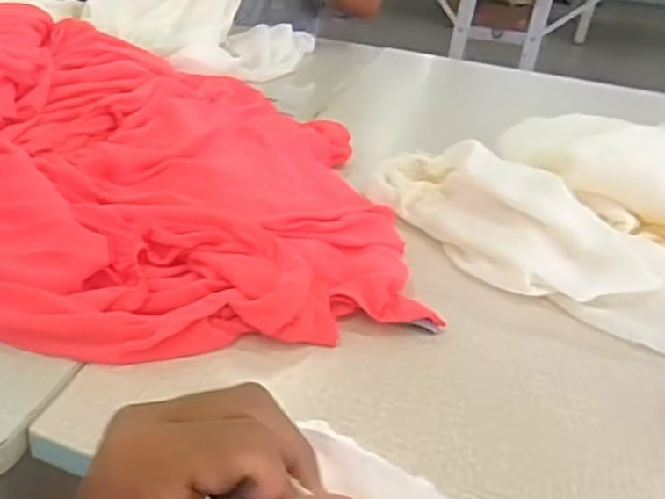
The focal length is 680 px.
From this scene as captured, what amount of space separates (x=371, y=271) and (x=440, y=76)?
69.8cm

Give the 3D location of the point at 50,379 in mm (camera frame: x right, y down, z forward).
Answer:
(-213, 99, 487)

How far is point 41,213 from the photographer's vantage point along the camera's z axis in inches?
22.41

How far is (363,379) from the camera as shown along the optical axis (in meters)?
0.556

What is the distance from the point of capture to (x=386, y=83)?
1.266m

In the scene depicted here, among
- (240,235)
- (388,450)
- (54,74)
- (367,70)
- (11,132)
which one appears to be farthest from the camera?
(367,70)

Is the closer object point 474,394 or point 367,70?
point 474,394

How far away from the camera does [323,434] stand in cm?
28.1

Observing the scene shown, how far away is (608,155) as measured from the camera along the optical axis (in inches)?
28.96

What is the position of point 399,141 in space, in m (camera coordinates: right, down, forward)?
(0.119, -0.206, 1.312)

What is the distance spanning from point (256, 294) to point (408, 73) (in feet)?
2.506

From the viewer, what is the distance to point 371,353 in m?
0.582

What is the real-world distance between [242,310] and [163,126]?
0.277 metres

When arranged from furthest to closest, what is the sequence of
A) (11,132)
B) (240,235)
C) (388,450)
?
(11,132)
(240,235)
(388,450)

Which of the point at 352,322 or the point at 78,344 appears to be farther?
the point at 352,322

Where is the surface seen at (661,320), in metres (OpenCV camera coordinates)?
(0.281, 0.061, 0.653)

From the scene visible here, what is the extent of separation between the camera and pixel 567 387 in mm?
583

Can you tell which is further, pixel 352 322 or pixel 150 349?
pixel 352 322

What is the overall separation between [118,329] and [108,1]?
0.855m

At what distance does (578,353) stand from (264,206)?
31.6cm

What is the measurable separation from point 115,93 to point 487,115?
2.306 feet

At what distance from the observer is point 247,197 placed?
2.288ft

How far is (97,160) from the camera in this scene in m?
0.662
